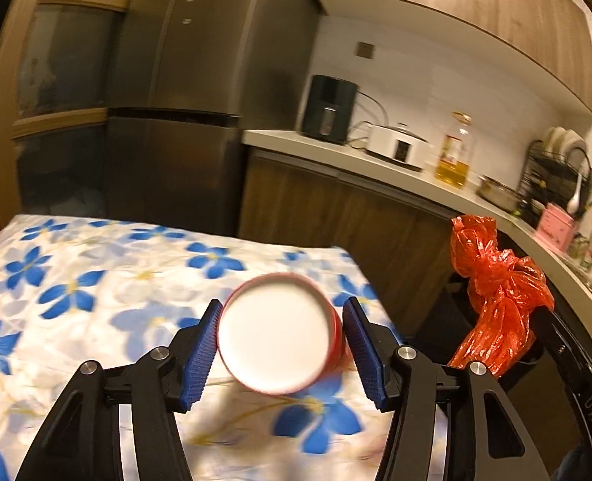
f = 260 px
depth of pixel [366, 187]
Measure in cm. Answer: 79.2
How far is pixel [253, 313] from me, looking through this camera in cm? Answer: 9.9
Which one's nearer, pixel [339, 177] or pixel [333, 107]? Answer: pixel [339, 177]
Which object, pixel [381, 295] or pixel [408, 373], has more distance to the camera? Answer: pixel [381, 295]
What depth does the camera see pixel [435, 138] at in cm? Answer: 110.8
